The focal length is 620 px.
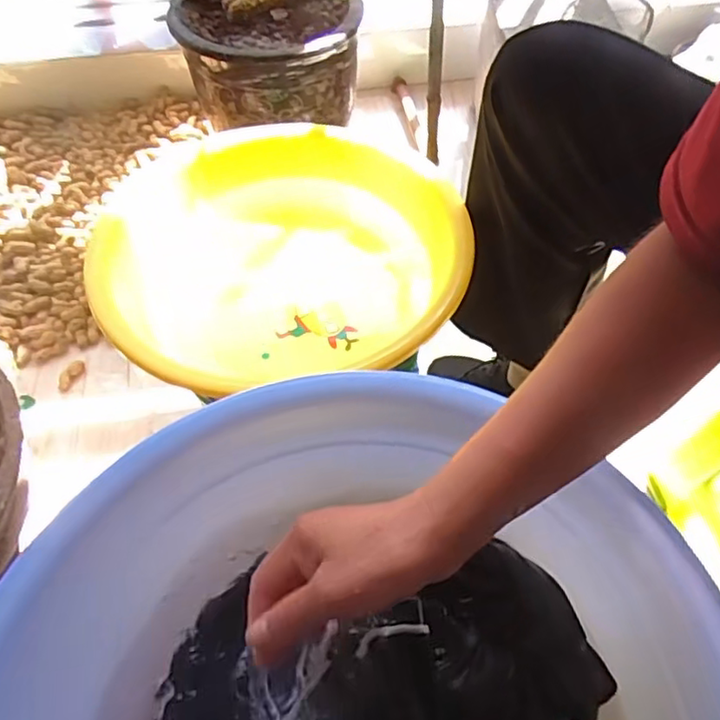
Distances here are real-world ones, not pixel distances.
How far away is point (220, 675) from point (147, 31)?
1207 millimetres

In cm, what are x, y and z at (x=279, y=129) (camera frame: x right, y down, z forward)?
(-8.6, -25.4, 67.2)

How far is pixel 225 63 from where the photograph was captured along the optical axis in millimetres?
766

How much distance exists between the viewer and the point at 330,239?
0.67 m

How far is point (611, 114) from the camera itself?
1.486 ft

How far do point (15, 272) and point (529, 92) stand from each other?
0.84 m

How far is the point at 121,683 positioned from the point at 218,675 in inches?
2.29

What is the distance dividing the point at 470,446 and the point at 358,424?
12.8 centimetres

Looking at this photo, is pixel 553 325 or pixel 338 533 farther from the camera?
pixel 553 325

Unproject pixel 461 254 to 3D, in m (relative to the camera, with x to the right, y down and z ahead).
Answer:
(0.092, -0.097, 0.551)

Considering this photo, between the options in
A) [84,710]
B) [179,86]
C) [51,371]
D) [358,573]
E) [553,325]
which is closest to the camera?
[358,573]

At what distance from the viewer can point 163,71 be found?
4.015 feet

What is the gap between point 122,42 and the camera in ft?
4.03

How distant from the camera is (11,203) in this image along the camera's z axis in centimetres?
105.8

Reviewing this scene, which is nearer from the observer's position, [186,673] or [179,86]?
[186,673]

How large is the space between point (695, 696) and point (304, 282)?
0.48 metres

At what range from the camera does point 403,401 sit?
42.1 cm

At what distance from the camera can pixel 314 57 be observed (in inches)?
30.62

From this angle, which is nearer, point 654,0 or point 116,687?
point 116,687

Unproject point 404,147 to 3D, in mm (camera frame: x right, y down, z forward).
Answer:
(98, -454, 1290)

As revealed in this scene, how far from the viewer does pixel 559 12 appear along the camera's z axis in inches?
38.86

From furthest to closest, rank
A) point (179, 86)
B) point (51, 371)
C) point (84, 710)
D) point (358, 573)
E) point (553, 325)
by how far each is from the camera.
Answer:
point (179, 86) > point (51, 371) > point (553, 325) > point (84, 710) > point (358, 573)

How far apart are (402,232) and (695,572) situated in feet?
1.38
